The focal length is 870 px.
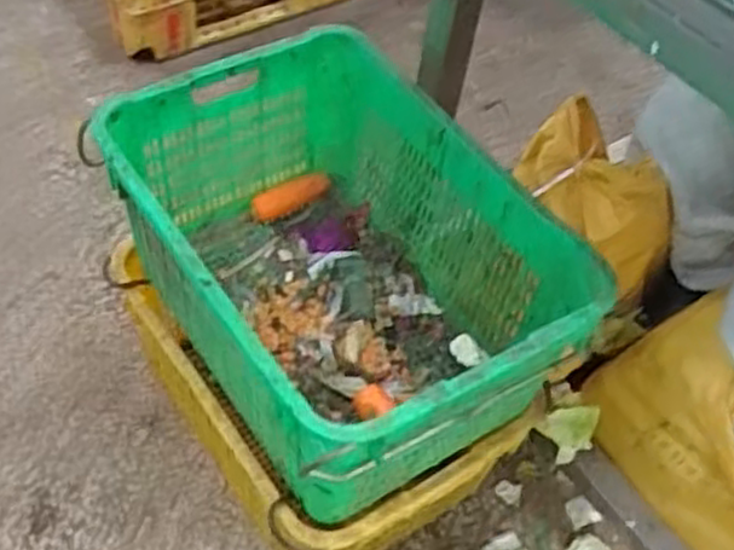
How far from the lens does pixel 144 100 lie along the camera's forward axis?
1109 mm

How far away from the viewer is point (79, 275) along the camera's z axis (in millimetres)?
1605

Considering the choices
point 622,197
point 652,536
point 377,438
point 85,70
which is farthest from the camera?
point 85,70

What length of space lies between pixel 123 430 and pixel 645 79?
60.99 inches

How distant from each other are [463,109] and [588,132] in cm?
58.4

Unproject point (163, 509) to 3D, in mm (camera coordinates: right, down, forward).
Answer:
(-323, 373, 1358)

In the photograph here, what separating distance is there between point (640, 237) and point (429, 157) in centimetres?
42.8

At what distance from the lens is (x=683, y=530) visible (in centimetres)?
134.7

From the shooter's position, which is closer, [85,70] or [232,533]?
[232,533]

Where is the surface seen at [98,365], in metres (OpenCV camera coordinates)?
(-0.471, 0.159, 1.493)

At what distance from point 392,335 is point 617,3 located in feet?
1.766

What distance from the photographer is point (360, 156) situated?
136.8 cm

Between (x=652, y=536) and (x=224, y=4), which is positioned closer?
(x=652, y=536)

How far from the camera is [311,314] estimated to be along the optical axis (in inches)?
49.51

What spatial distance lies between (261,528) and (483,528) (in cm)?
35.7

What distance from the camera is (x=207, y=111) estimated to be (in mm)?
1256

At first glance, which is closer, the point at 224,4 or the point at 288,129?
the point at 288,129

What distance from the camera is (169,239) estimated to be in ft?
3.321

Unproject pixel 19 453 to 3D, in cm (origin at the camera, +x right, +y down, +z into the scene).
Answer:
(-56.8, 29.3, 138.4)

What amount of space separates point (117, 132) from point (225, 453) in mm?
567

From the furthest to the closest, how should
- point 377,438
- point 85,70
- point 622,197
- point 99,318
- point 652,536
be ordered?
1. point 85,70
2. point 99,318
3. point 622,197
4. point 652,536
5. point 377,438

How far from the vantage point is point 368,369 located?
121.3 cm

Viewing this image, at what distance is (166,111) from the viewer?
1180 mm
